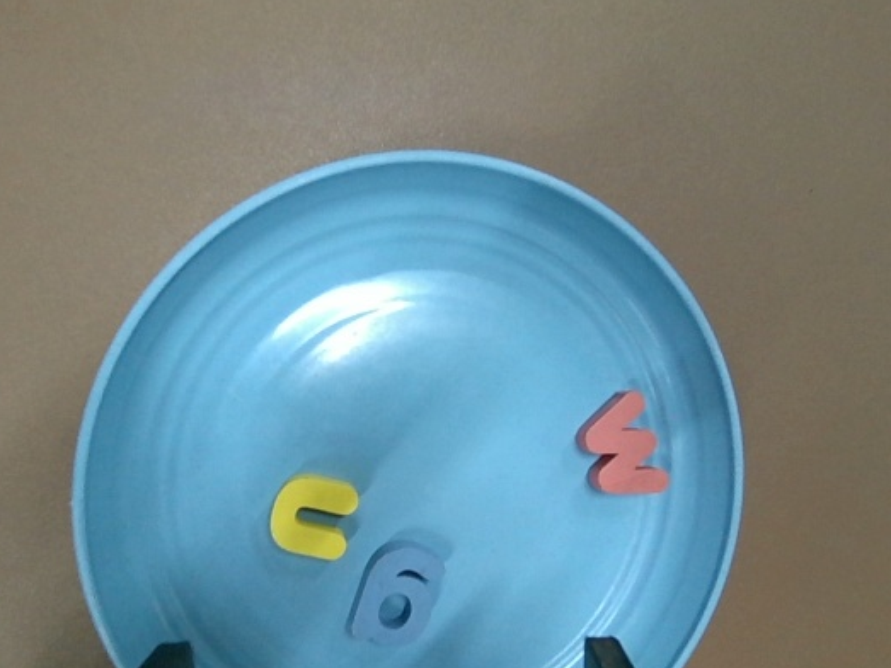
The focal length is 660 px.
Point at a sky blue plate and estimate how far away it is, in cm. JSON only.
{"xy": [109, 421], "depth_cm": 17.3}
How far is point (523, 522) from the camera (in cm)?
21.9
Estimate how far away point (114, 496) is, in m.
0.179
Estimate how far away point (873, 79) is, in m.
0.236
